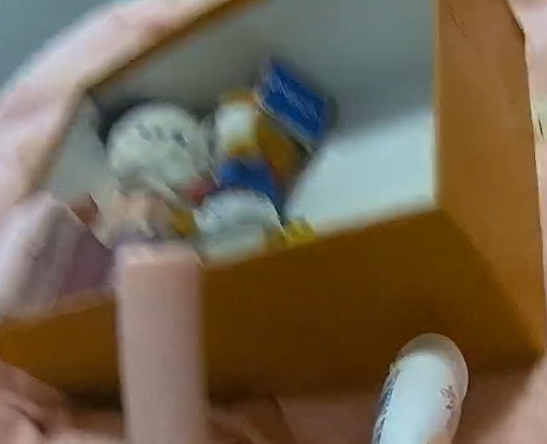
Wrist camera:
**Question:** Determine whether the point at (363,341) is positioned at a distance of less than 0.5 metres from the camera. (Y/N)
**Answer:** Y

**Question:** How far does the camera sit from the point at (306,18)? Measure in meters. Digits only.
**Answer:** 0.395

**Question:** Does the camera see the point at (140,312) from a shorter distance than the point at (218,303)? (Y/N)
**Answer:** Y

**Question:** The point at (156,436) — depth? Measure in meters. Digits only.
**Answer:** 0.202

**Question:** Does the point at (146,76) lie farther from the camera than the point at (525,166)? (Y/N)
**Answer:** Y

**Question:** how far is it the point at (156,436) to the point at (525,166)
Measure in meters. Digits only.
**Answer:** 0.204

